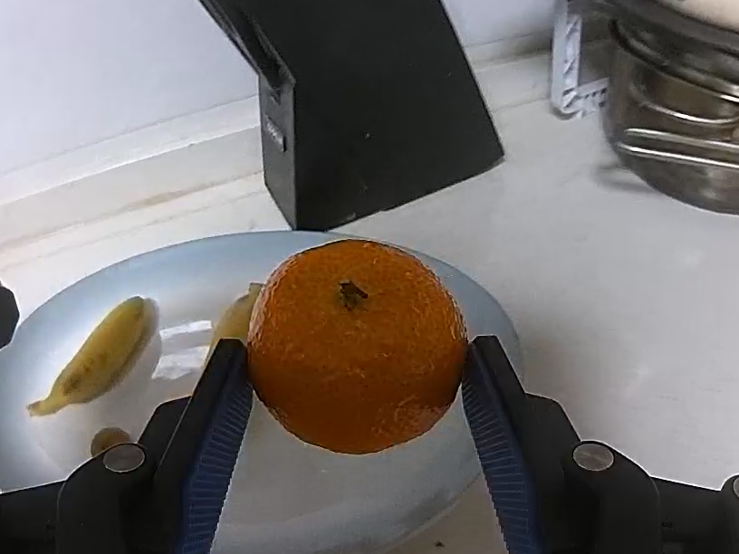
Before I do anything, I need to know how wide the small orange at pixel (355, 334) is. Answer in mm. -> 44 mm.
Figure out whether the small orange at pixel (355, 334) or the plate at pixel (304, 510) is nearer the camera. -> The small orange.
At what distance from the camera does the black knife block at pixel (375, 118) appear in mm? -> 359 mm.
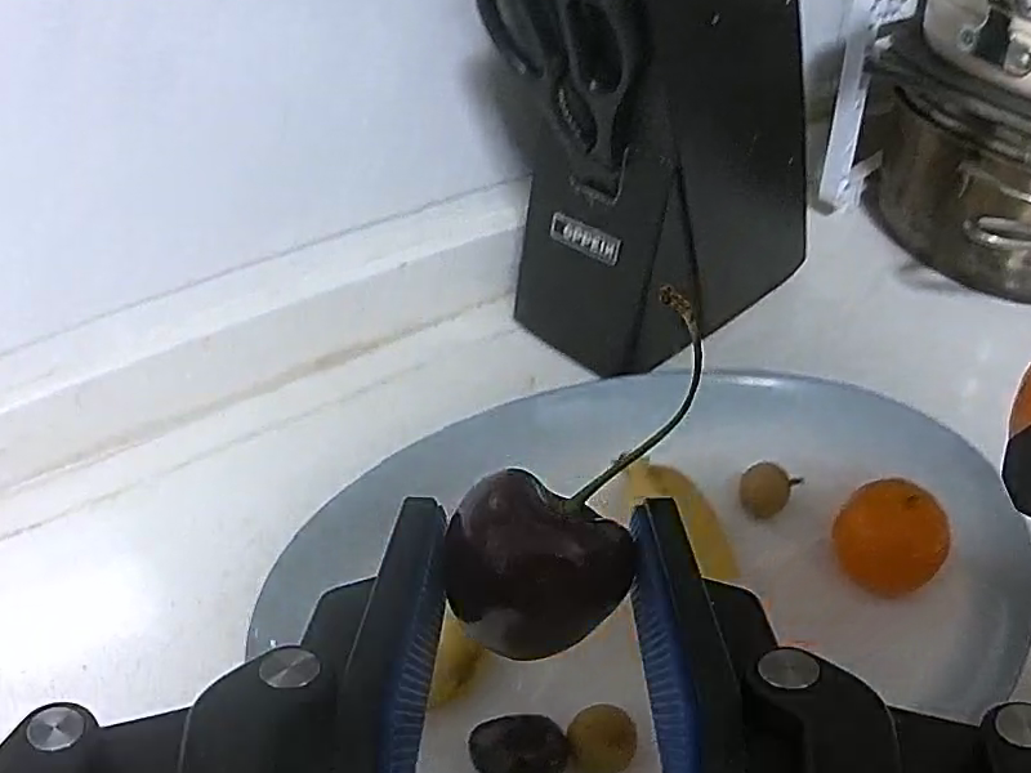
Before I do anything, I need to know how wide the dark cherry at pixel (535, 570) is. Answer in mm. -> 26 mm.
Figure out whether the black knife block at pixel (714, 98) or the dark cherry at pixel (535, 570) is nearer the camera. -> The dark cherry.
